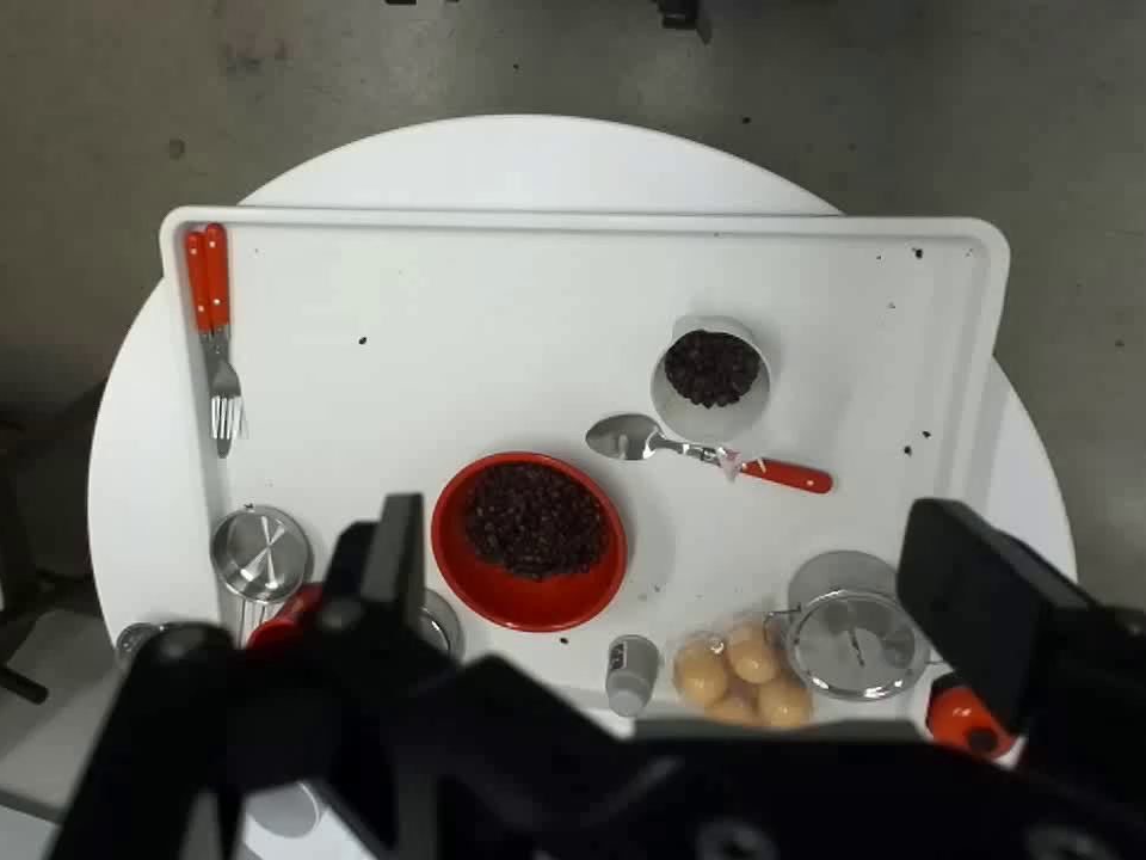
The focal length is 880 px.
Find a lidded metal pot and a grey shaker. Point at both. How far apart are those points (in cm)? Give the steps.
Lidded metal pot: at (857, 646), depth ≈ 66.5 cm
Grey shaker: at (633, 670), depth ≈ 77.4 cm
Offset in the image plane ≈ 16.0 cm
Depth offset = 77.4 − 66.5 = 10.9 cm
Straight-line distance = √(offset in the image plane² + depth offset²) = √(16.0² + 10.9²) = 19.4 cm
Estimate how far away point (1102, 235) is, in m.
1.260
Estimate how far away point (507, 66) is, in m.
1.440
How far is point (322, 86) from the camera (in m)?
1.522
